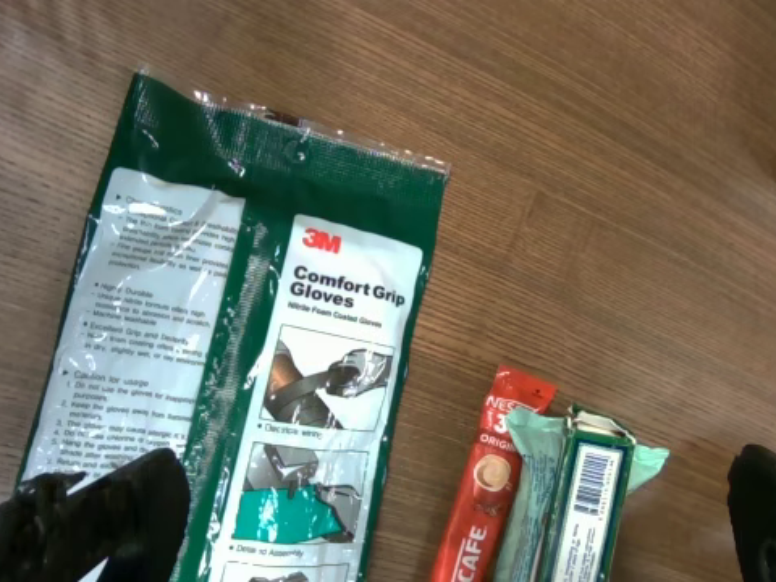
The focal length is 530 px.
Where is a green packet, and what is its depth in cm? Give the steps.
Location: (254, 261)
Edges: (66, 302), (400, 390)
Span in pixels = √((400 - 66)² + (390 - 302)²) = 345 px
Physical span ≈ 13.3 cm
Distance = focal length × physical span / span in pixels = 530 × 13.3 / 345 = 20.4 cm
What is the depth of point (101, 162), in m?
0.208
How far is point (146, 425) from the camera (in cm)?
19.7
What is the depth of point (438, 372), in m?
0.252
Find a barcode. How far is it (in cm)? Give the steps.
Location: (595, 461)
Edges: (585, 513), (598, 455)
Span in pixels = √((598 - 585)² + (513 - 455)²) = 59 px
Physical span ≈ 2.3 cm
Distance = focal length × physical span / span in pixels = 530 × 2.3 / 59 = 20.7 cm
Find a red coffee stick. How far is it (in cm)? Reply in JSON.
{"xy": [519, 390], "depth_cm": 25.5}
